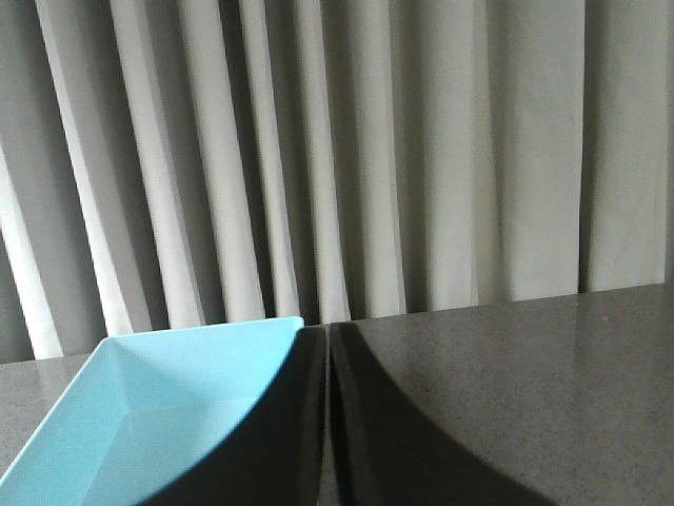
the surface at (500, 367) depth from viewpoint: 676 mm.
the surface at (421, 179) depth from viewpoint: 805 mm.
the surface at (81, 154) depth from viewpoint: 717 mm.
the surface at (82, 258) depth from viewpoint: 803 mm.
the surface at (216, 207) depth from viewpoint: 773 mm.
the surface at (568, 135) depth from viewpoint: 786 mm.
